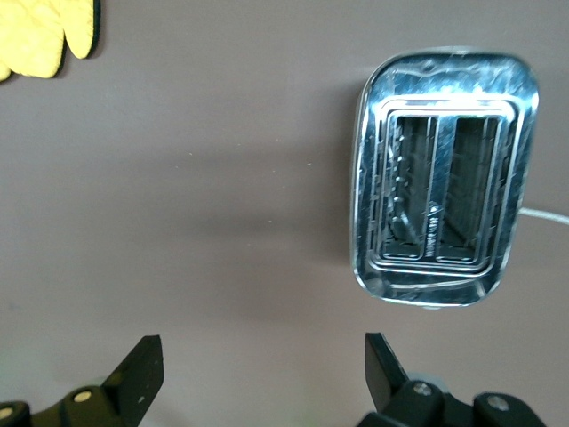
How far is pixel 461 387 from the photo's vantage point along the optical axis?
1.877ft

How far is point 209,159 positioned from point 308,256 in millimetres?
218

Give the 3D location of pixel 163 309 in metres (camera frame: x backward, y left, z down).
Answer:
(-0.624, 0.225, 0.171)

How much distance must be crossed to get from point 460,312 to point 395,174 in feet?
1.05

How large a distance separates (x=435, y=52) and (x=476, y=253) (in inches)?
7.62

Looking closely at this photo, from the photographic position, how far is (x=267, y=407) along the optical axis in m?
0.65

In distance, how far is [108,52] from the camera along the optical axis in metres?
0.52

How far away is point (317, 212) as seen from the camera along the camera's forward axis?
531mm

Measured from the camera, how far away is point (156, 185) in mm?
562

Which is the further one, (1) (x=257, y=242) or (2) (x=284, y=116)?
(1) (x=257, y=242)

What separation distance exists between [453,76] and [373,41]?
0.20 meters

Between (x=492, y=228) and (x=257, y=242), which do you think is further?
(x=257, y=242)

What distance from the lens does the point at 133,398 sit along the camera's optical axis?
0.12 metres

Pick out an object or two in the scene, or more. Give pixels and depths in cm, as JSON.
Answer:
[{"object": "toaster", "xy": [444, 178], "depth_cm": 31.9}]

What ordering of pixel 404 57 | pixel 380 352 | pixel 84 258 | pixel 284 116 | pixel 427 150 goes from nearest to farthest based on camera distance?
pixel 380 352, pixel 404 57, pixel 427 150, pixel 284 116, pixel 84 258

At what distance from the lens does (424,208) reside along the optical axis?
334mm

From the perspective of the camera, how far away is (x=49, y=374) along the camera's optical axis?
2.352 feet

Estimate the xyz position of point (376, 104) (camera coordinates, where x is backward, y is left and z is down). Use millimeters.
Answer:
(-311, -81, -100)
